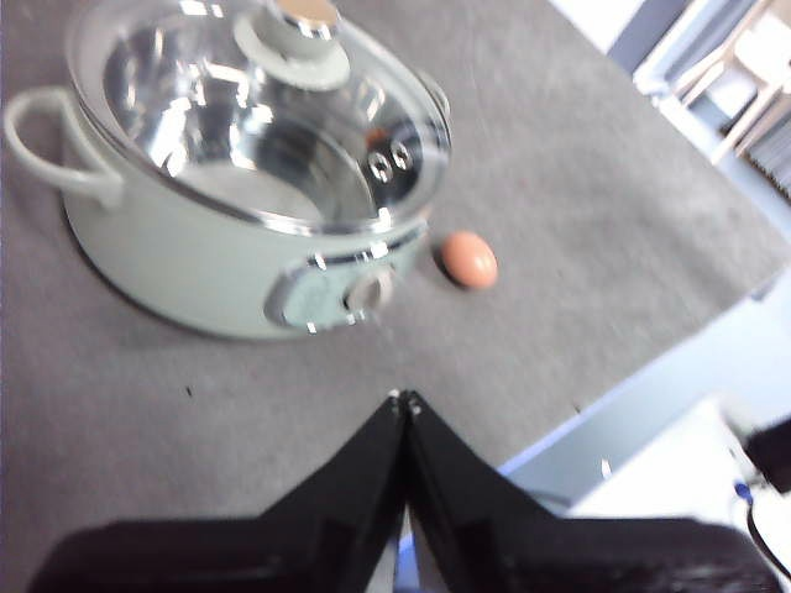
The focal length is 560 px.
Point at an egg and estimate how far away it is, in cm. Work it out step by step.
Pixel: (467, 256)
Opposite edges: (469, 232), (469, 287)
Span in the image = 287 - 232 = 55 px
Real span ≈ 5.4 cm
Depth = focal length × real span / span in the image = 560 × 5.4 / 55 = 55.0 cm
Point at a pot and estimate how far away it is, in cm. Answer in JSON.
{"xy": [249, 178], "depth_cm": 47.6}
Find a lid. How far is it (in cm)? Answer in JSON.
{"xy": [245, 110], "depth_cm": 44.4}
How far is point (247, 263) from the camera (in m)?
0.311
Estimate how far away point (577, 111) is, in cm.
84.8
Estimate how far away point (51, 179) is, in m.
0.275
